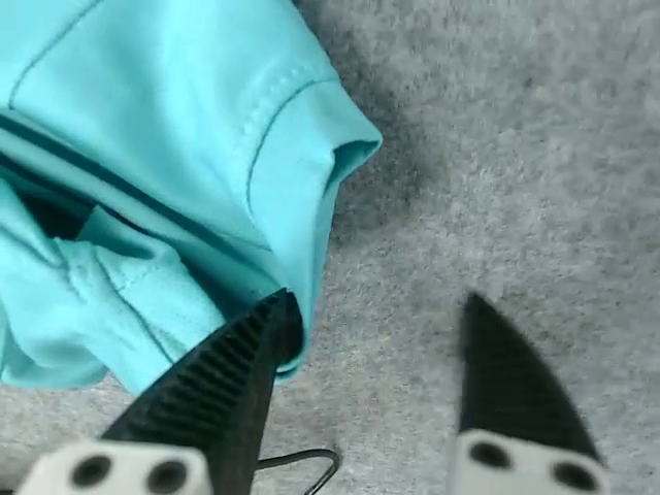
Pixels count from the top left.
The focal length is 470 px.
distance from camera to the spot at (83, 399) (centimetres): 24.5
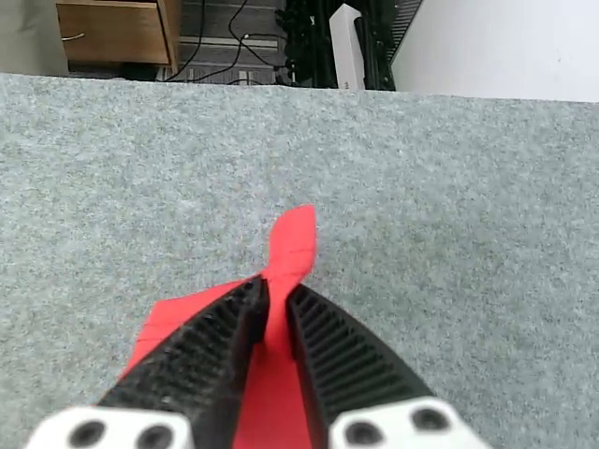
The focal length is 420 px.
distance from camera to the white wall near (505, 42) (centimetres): 62.2
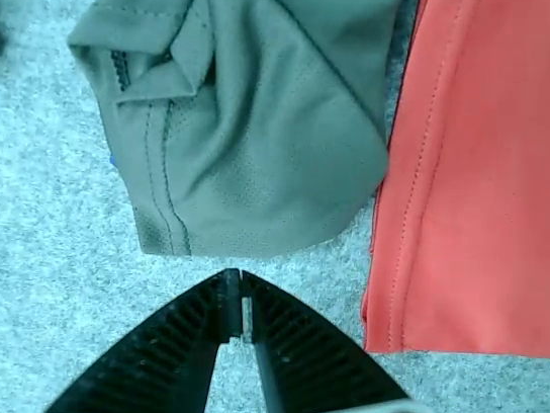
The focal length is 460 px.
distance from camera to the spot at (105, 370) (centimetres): 8.9
